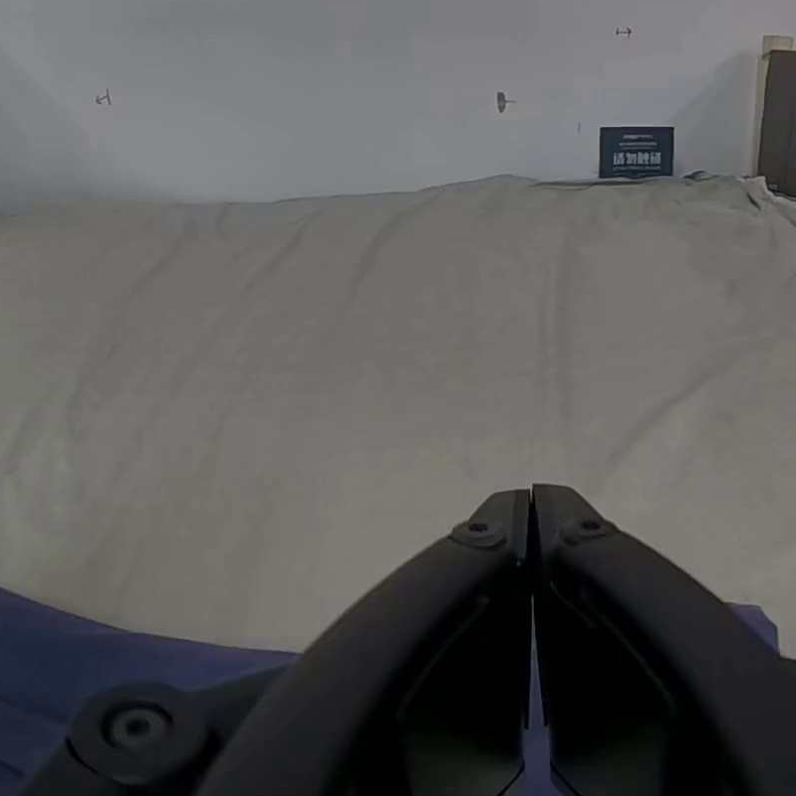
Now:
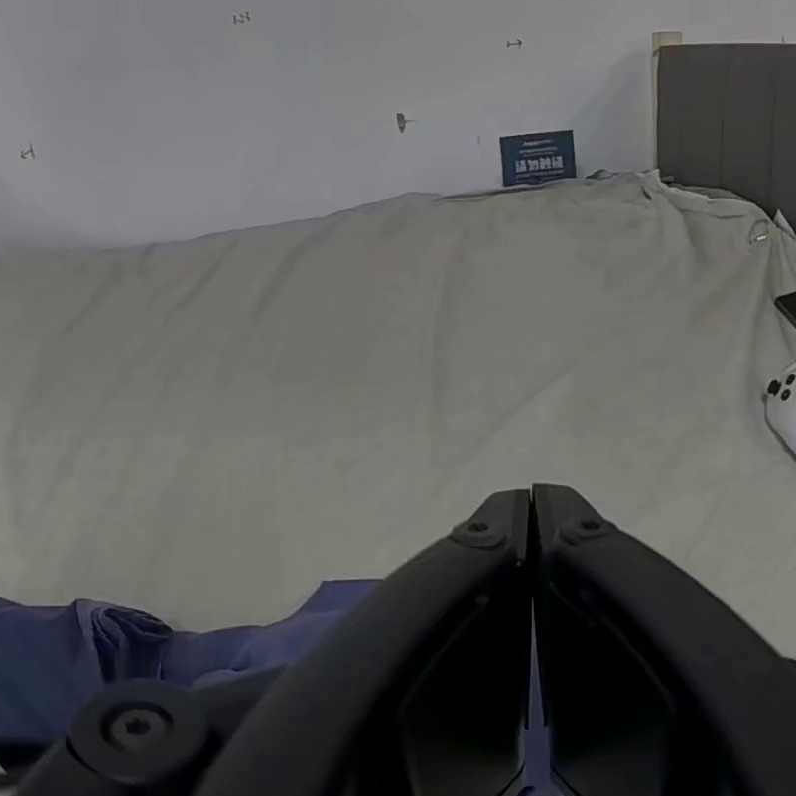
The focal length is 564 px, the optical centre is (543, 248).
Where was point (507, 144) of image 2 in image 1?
[607, 135]
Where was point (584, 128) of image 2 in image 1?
[685, 126]
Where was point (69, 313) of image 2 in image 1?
[141, 269]
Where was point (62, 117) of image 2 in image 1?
[143, 66]
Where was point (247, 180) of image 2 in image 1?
[335, 147]
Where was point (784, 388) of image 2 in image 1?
out of view
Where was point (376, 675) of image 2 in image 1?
on the gripper
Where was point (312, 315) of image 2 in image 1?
[413, 296]
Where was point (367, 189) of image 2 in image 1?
[459, 168]
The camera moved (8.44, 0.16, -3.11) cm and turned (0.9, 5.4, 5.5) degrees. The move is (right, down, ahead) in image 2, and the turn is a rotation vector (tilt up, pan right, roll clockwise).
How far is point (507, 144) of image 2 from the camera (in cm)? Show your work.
In image 1: (607, 135)
Lens distortion: small
Without the rotation = (607, 135) rotated by (-0.9, -5.4, -5.5) degrees = (543, 142)
Shift in x = 543 − 507 = 36 px
Pixels from centre = 543 − 543 = 0 px
Depth = (focal length × move right − pixels from centre × move ahead) ÷ shift = (564 × 8.44 − 0 × (-3.11)) ÷ 36 = (4760.16 − 0) ÷ 36 = 4760.16 ÷ 36 = 132.2 cm
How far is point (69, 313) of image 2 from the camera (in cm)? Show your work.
In image 1: (141, 269)
Lens distortion: too large to triangulate
Depth ≈ 70.3 cm
